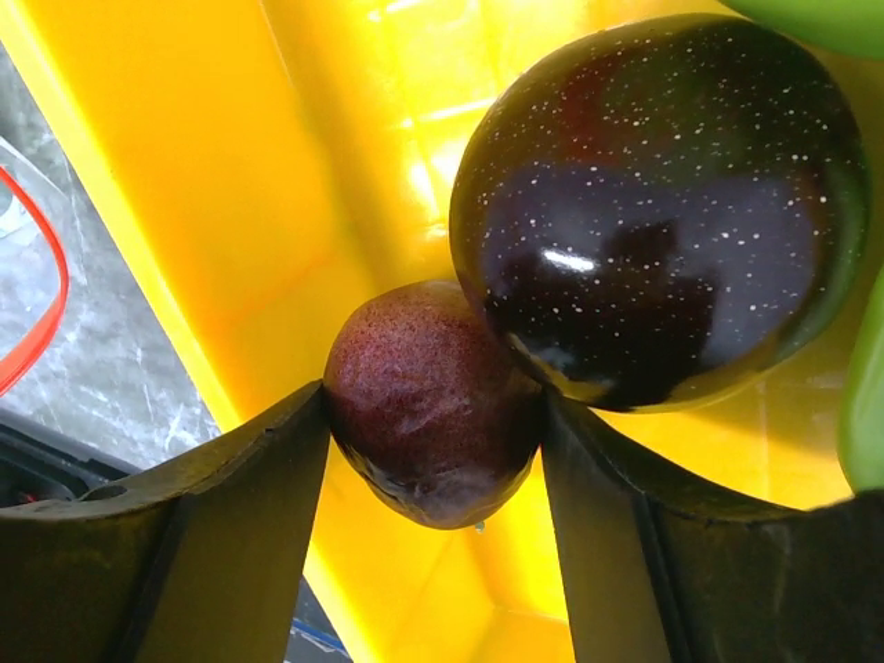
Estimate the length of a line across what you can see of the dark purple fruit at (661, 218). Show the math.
Actual size ≈ 6.0 cm
Endpoints: (616, 29), (705, 398)
Size in the image = sqrt((705 - 616)^2 + (398 - 29)^2) = 380 px
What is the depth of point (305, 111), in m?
0.141
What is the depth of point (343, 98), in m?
0.142
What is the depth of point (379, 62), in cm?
13.5
